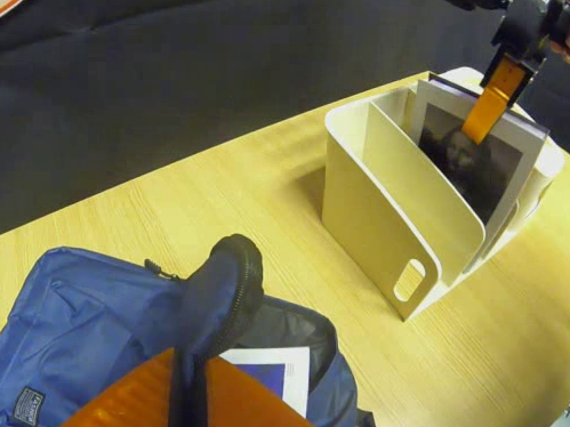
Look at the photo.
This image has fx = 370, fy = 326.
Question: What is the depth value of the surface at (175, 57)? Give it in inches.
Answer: Approximately 18.3 in.

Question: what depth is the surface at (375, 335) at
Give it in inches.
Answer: Somewhere near 17.1 in.

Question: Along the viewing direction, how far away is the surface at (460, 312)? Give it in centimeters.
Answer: About 44.8 cm from the camera.

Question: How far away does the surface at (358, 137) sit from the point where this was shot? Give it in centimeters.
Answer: Close to 49.6 cm.

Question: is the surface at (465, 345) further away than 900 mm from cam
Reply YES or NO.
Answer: NO

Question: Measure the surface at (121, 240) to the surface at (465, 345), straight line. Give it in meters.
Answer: Best guess: 0.541 m.

